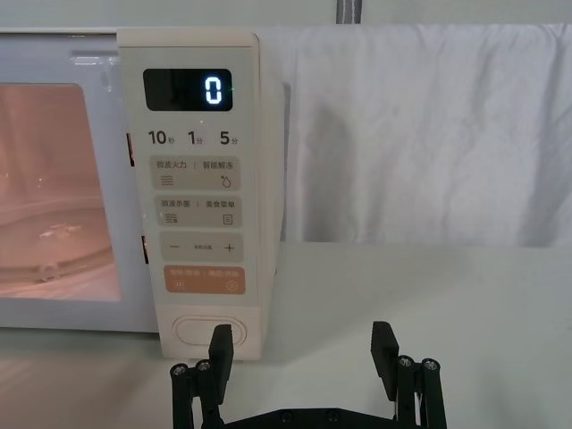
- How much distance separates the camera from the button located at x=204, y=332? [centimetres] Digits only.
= 27.5
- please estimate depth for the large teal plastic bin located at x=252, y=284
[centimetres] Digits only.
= Large teal plastic bin not found
